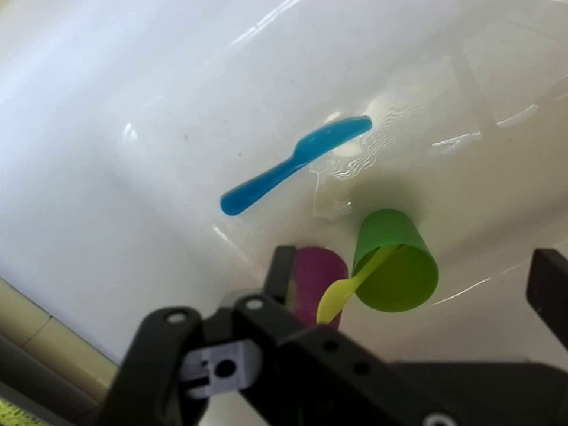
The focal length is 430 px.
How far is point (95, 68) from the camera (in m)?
0.361
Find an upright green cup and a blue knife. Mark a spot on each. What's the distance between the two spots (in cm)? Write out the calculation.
Upright green cup: pixel (402, 281), depth ≈ 41.8 cm
Blue knife: pixel (296, 163), depth ≈ 41.7 cm
Gap in the image plane ≈ 15.3 cm
Depth gap = 41.8 - 41.7 = 0.1 cm
Total distance = √(gap in the image plane² + depth gap²) = √(15.3² + 0.1²) = 15.3 cm
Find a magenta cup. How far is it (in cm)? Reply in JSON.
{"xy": [317, 273], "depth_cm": 43.7}
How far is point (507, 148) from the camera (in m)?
0.407
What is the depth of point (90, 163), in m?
0.378
